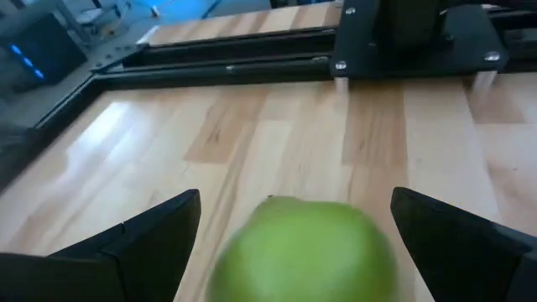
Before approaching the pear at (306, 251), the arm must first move 3 mm right and 10 mm down.
